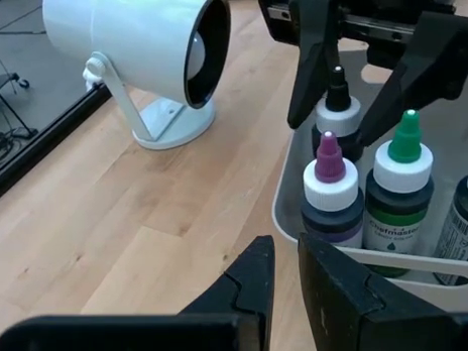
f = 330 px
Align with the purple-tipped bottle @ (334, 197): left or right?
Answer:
Right.
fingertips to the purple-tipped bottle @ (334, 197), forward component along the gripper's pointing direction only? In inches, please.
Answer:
2.0 inches.
